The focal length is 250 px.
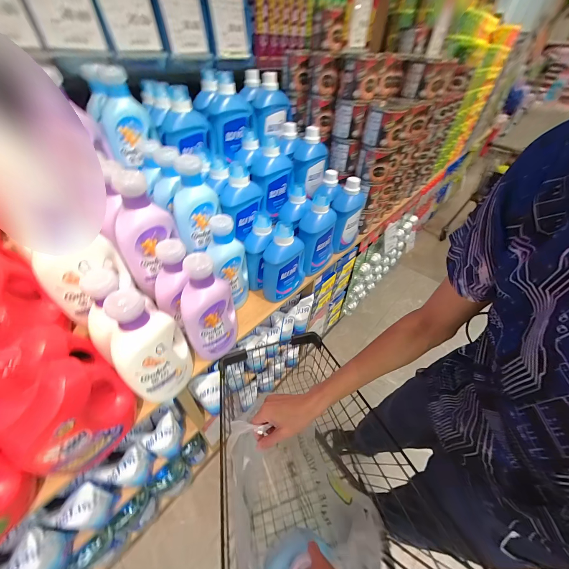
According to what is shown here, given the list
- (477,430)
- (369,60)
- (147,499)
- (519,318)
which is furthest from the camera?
(369,60)

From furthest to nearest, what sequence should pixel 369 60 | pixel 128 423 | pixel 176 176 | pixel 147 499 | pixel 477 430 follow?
pixel 369 60 > pixel 147 499 > pixel 176 176 > pixel 128 423 > pixel 477 430

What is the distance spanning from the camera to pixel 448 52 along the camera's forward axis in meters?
1.533

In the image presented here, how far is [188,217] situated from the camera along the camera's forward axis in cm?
65.6

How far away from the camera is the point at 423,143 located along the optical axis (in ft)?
4.375

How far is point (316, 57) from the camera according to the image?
1.057m

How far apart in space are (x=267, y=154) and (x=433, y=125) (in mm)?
1025

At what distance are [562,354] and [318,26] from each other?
1.624 meters

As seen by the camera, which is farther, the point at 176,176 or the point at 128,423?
the point at 176,176

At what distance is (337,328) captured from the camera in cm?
166.2

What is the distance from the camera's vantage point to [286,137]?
1.016m

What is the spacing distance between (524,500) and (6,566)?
38.67 inches

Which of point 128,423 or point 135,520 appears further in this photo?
point 135,520

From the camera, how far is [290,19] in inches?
57.10

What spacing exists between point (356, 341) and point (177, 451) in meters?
1.224

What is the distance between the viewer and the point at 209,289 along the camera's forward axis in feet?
1.824

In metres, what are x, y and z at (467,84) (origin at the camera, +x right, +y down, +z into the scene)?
(1.130, -1.236, 1.531)

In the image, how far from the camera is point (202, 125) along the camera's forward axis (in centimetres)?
82.5

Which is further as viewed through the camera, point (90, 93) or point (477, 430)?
point (90, 93)

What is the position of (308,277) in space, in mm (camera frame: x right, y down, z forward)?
(94, -29, 970)

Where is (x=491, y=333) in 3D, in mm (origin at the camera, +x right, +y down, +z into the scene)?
(252, 60, 303)

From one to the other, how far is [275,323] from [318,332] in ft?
1.467

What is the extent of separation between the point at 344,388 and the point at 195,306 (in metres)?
0.354
